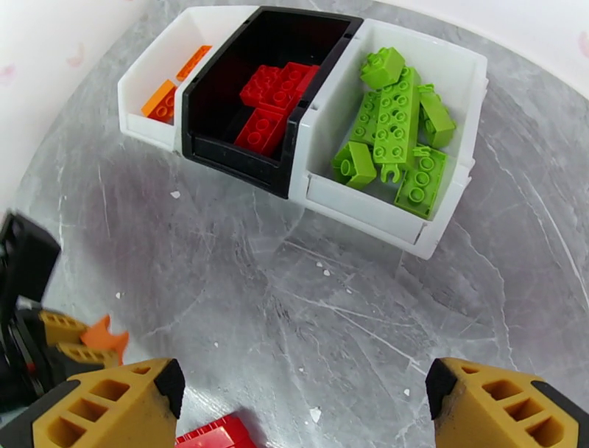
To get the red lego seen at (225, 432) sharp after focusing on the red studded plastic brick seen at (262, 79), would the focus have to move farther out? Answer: No.
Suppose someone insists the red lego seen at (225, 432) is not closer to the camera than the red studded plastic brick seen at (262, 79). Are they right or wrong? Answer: Wrong.
